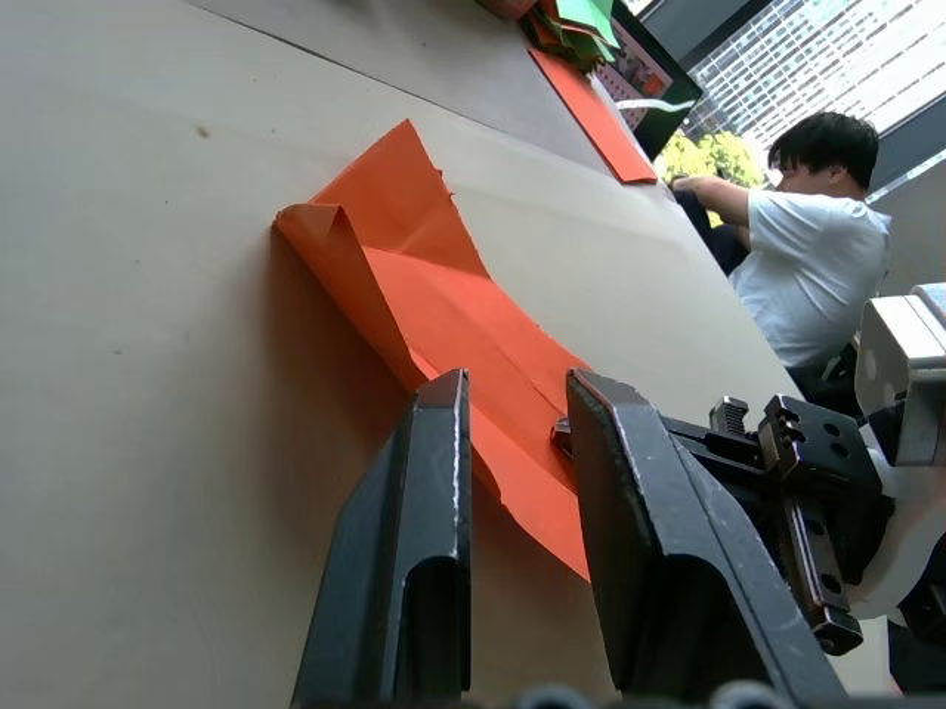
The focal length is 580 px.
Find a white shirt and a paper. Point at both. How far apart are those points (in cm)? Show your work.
White shirt: at (806, 279), depth ≈ 123.3 cm
Paper: at (589, 110), depth ≈ 56.7 cm
Difference across the image ≈ 60.4 cm
Depth difference = 123.3 − 56.7 = 66.6 cm
Distance = √(difference across the image² + depth difference²) = √(60.4² + 66.6²) = 89.9 cm
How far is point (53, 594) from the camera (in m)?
0.09
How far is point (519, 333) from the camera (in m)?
0.24
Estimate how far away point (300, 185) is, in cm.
19.4
